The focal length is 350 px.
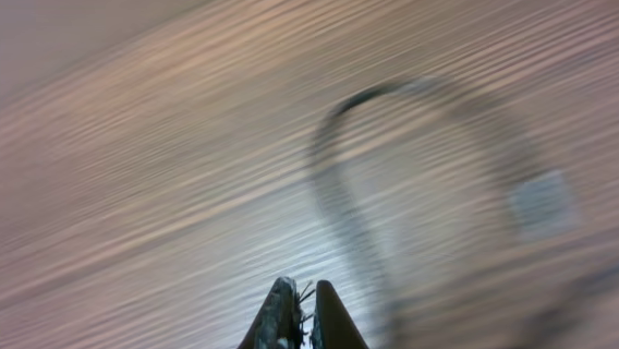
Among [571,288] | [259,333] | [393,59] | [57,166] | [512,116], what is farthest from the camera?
[57,166]

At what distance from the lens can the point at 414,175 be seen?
20.4 cm

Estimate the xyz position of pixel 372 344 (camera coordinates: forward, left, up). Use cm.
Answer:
(18.2, -3.2, -8.7)

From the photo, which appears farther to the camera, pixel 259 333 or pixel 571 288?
pixel 571 288

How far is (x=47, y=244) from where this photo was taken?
239 mm

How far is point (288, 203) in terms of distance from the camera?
0.701 feet

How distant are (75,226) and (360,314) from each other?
0.20m

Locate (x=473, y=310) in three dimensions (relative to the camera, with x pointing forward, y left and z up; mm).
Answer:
(177, -82, -68)

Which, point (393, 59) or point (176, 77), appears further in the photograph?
point (176, 77)

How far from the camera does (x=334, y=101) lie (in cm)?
22.9

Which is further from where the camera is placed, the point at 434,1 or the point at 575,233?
the point at 434,1

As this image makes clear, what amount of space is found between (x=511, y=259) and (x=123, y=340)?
22.1 centimetres

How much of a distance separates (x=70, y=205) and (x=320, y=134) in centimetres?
18.0

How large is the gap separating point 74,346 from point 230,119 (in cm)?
16.7

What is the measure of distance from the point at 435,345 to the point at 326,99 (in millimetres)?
153

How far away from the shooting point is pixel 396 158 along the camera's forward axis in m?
0.21

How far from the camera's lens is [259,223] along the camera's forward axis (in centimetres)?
21.4

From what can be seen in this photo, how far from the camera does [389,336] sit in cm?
18.1

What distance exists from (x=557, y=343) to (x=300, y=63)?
0.700 ft

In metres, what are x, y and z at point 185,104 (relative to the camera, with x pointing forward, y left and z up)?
(0.251, 0.088, 0.050)

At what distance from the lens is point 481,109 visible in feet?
0.68

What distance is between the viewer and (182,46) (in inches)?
10.59

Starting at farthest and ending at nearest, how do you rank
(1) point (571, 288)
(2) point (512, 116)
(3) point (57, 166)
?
(3) point (57, 166), (2) point (512, 116), (1) point (571, 288)
